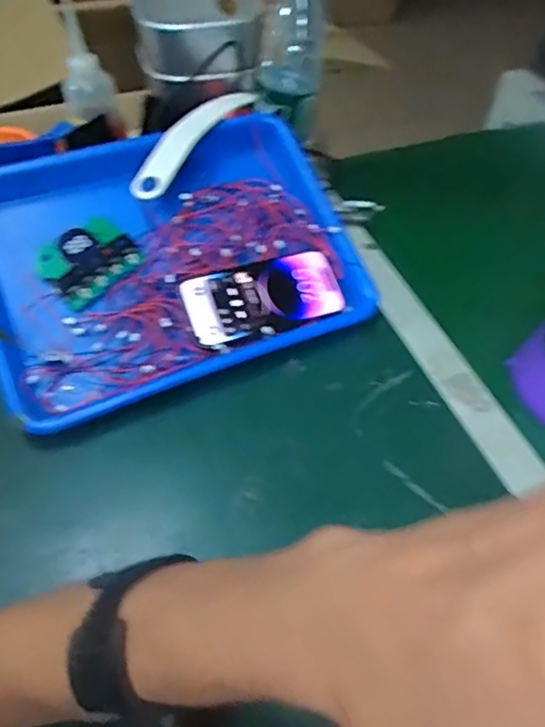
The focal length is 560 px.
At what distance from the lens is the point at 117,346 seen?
1.611 ft

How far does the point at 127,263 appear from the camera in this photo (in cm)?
51.4

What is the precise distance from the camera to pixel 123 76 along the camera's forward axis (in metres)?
1.192

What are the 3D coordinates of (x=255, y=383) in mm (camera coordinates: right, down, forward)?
(-15, 17, 487)

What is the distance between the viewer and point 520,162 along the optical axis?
2.709 feet

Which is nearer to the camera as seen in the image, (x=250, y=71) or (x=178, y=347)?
(x=178, y=347)

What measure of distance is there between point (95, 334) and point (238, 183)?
211 mm

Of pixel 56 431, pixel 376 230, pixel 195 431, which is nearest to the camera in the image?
pixel 56 431

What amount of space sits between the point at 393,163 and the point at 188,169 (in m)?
0.333

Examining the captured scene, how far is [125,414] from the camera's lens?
45.7cm

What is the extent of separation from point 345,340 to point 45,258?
0.279 meters

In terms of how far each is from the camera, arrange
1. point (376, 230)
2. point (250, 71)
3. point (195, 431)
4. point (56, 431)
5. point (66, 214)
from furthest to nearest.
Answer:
1. point (376, 230)
2. point (250, 71)
3. point (66, 214)
4. point (195, 431)
5. point (56, 431)

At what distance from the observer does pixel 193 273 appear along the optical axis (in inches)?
20.42

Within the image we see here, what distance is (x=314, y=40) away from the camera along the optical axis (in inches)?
21.84

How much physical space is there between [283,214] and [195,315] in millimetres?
148

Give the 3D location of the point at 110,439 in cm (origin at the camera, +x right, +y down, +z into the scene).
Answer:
(-13.1, 6.1, 45.8)

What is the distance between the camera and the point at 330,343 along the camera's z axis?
0.504 meters

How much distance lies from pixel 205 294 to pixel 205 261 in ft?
0.135

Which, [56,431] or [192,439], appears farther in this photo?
[192,439]

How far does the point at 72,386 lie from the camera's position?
474 millimetres

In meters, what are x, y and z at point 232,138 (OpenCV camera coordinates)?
(-0.039, -0.224, 0.560)

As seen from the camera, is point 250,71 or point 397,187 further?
point 397,187

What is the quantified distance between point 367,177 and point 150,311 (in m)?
0.365
